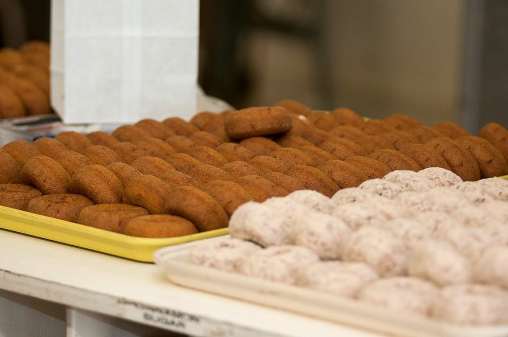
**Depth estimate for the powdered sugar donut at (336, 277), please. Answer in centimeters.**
I'd estimate 107.3 cm.

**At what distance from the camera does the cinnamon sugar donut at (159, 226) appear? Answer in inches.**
That's 49.4 in.

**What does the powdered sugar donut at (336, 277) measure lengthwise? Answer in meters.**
close to 0.076 m

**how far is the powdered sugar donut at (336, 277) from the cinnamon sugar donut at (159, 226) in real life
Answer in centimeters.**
I'd say 26.3 cm.

